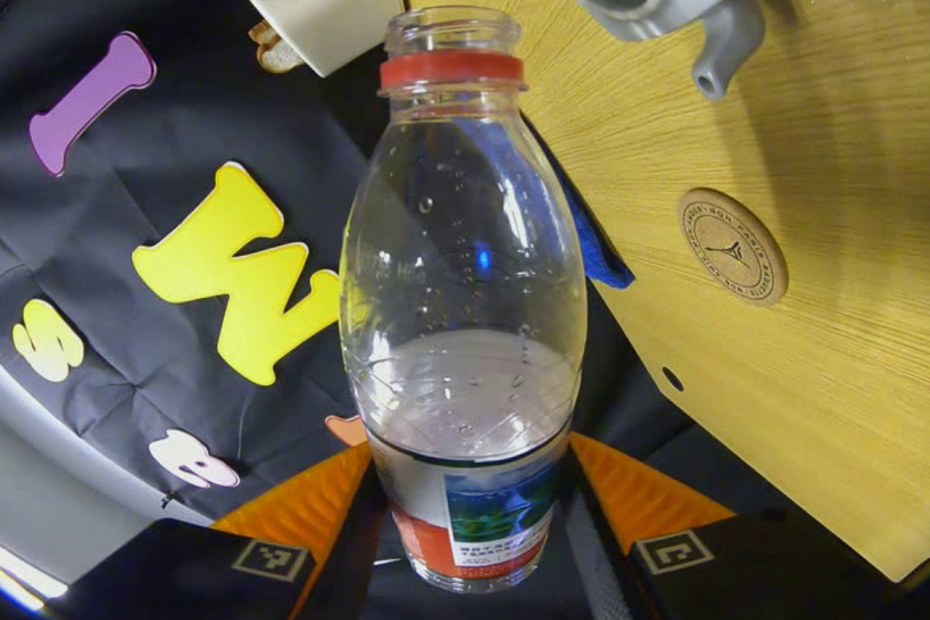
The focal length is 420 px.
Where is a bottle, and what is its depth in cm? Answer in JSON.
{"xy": [463, 311], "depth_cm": 8.4}
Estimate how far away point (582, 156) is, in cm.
38.4
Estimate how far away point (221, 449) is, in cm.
71.0
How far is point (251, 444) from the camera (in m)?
0.715
